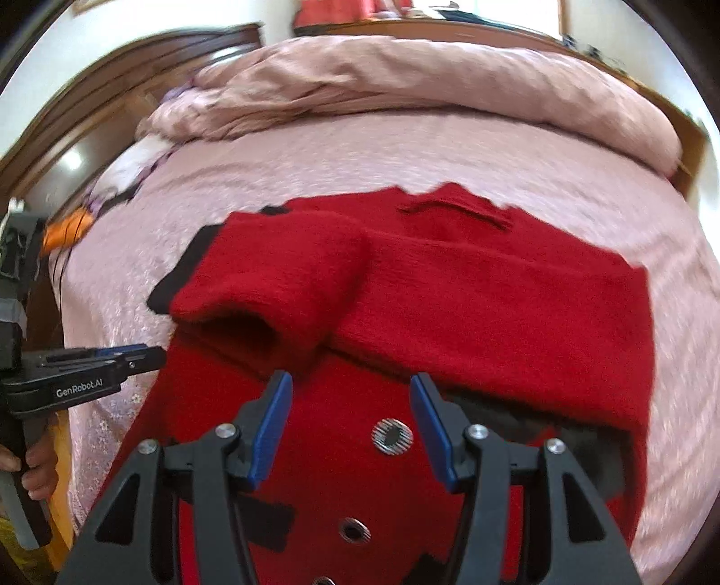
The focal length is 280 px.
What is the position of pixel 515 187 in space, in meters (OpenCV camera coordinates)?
(0.213, -0.154, 0.280)

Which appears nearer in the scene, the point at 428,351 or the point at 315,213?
the point at 428,351

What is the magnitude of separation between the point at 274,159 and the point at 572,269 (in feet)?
1.513

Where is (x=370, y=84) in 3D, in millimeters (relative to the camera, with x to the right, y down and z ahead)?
(45, -447, 418)

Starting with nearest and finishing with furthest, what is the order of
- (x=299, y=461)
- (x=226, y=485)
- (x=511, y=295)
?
(x=226, y=485)
(x=299, y=461)
(x=511, y=295)

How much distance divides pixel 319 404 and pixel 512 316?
146 mm

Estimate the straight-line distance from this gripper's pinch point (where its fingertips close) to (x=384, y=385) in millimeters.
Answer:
49

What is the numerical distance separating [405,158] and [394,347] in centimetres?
30.3

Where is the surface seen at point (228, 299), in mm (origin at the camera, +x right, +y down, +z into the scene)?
(-78, -6, 169)

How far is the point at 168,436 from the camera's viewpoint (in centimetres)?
17.6

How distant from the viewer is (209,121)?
1.879ft

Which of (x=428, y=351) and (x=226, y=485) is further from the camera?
(x=428, y=351)

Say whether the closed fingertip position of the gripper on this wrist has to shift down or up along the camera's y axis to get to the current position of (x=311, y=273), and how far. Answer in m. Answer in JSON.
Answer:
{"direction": "up", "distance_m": 0.059}

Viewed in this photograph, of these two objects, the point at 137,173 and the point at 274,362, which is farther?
the point at 137,173

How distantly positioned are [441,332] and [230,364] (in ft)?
0.514

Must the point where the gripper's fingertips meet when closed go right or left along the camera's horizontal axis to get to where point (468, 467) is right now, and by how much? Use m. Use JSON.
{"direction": "right", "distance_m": 0.034}

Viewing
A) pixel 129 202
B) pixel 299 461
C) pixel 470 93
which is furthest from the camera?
pixel 129 202

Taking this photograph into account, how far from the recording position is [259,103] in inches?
19.49

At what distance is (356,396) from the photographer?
17.1cm

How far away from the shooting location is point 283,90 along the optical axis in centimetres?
47.0

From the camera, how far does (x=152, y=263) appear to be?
312 mm

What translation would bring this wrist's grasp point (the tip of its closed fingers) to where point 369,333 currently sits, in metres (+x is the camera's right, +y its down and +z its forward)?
(0.013, -0.020, 0.052)

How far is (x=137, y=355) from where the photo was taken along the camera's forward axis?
13.5 cm

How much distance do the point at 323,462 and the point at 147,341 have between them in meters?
0.227

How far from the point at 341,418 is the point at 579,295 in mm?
206

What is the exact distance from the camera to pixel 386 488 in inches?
5.46

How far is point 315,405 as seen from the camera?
0.172 meters
